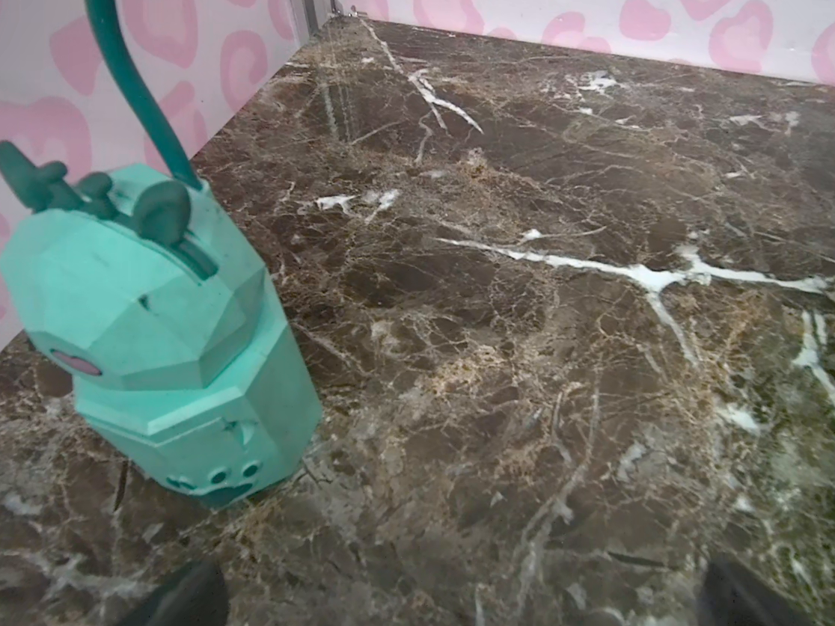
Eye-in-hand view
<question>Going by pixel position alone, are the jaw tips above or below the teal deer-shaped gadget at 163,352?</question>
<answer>The jaw tips appear below the teal deer-shaped gadget at 163,352 in the photo.</answer>
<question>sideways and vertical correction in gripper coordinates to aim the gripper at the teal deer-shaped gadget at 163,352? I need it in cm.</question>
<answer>Move 7.0 cm to the left and 2.5 cm up.</answer>
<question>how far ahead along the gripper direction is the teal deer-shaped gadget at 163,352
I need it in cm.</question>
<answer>3.8 cm more.</answer>
